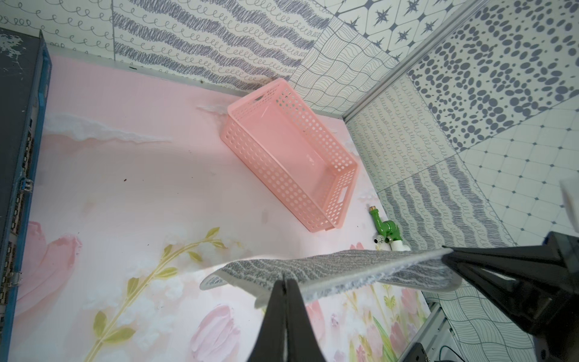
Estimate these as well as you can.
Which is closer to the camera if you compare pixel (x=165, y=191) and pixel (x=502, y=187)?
Pixel (x=165, y=191), by the look of it.

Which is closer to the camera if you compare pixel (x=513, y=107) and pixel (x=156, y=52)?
Pixel (x=156, y=52), by the look of it.

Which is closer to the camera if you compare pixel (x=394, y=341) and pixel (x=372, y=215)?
Pixel (x=394, y=341), by the look of it.

